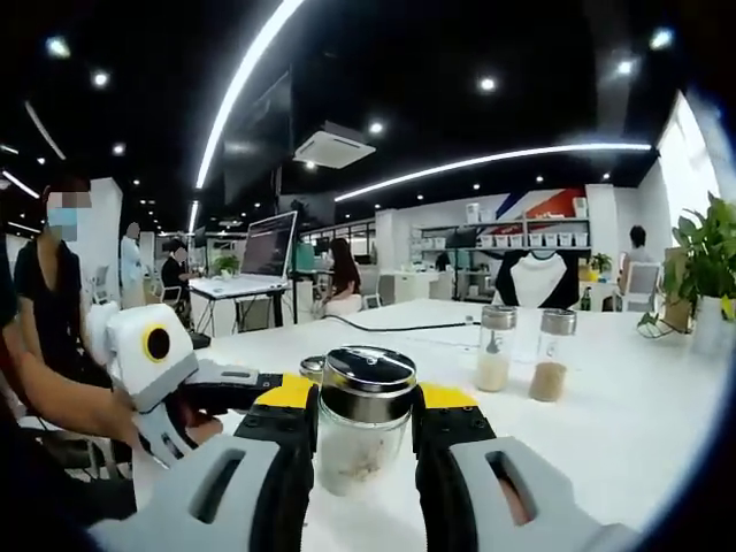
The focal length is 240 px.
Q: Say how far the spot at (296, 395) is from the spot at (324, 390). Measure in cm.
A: 1.5cm
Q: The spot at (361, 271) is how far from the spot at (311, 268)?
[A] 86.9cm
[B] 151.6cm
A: A
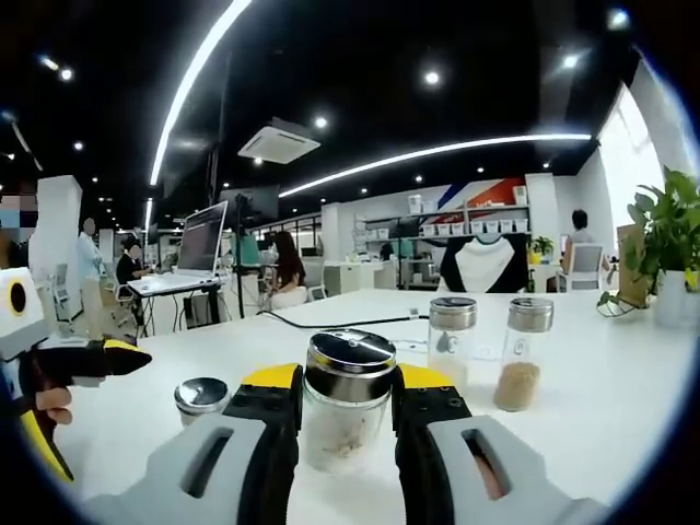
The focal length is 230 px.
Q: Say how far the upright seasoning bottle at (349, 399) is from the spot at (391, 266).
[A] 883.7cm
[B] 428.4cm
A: B
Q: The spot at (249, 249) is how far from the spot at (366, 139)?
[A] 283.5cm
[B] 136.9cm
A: A
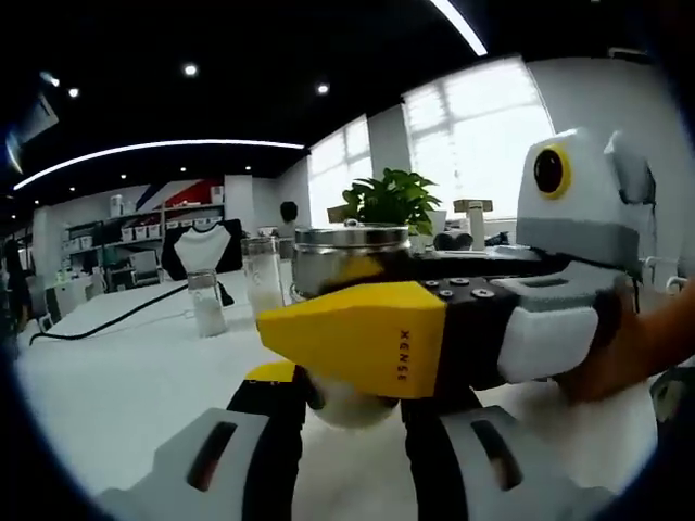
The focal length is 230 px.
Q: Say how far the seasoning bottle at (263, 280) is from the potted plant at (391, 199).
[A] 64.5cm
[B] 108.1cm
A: A
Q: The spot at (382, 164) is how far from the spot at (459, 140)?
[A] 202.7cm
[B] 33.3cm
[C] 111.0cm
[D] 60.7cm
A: C
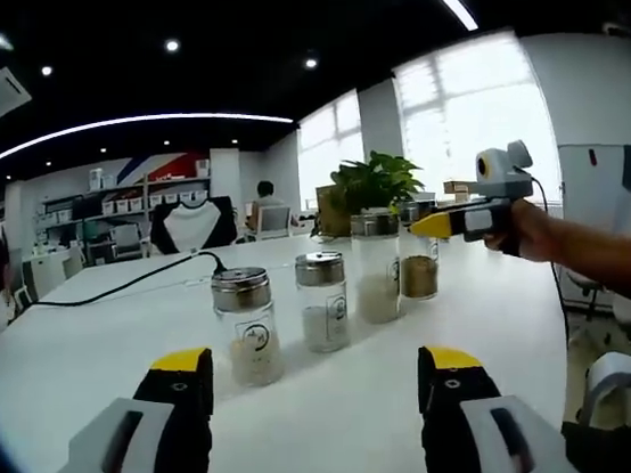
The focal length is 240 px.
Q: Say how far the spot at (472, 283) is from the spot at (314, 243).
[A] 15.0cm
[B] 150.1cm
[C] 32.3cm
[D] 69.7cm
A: D
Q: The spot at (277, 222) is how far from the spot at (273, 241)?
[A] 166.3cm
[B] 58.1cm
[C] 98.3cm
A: A
